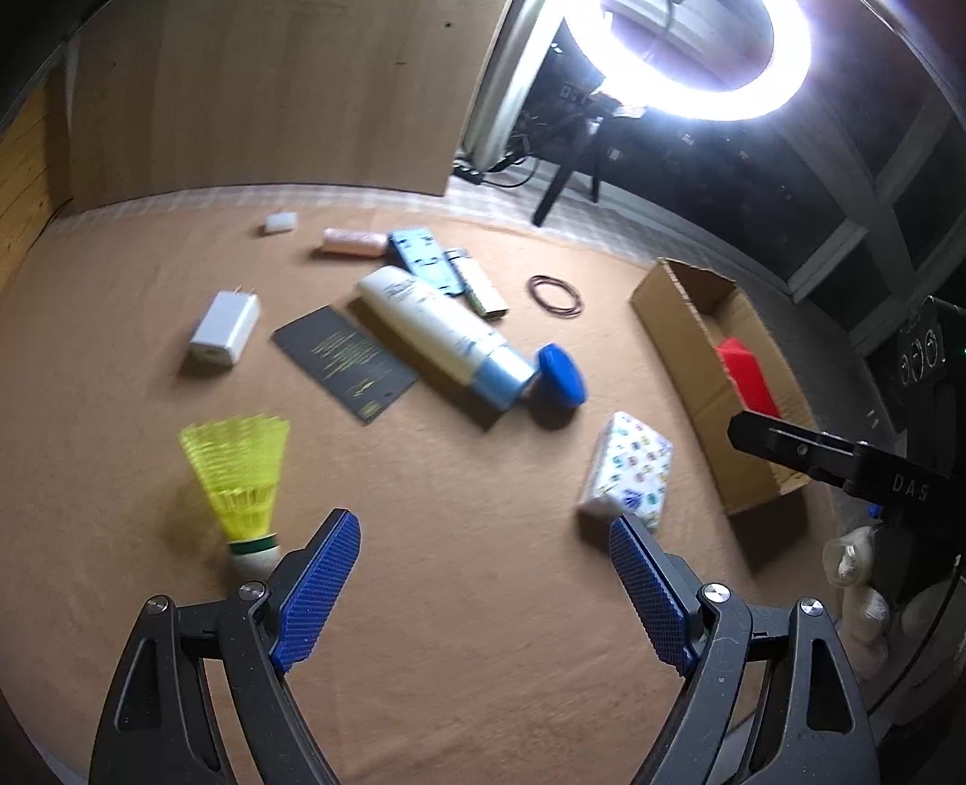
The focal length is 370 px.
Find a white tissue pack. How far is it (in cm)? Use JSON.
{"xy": [632, 456], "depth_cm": 23.2}
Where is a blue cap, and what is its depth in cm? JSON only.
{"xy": [561, 380], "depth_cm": 24.6}
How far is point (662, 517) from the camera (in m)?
0.251
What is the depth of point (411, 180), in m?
0.350
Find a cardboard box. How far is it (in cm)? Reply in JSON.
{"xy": [689, 309], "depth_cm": 29.5}
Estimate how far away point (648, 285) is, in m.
0.341
